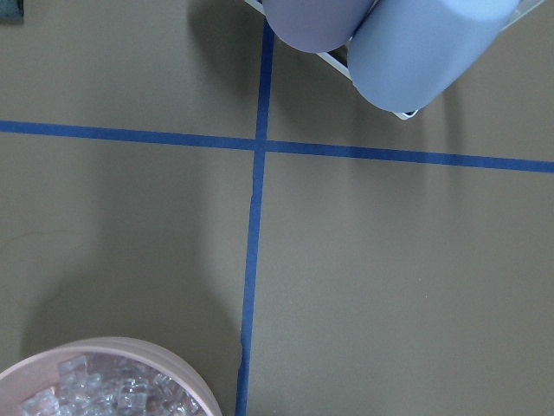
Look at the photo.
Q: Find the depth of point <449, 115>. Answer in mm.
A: 366 mm
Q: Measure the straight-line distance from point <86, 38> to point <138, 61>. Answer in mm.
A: 50 mm
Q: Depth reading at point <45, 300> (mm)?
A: 365 mm
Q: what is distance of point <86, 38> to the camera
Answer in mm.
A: 354 mm
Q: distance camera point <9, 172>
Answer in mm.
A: 359 mm
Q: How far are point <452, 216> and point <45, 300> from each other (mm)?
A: 381 mm
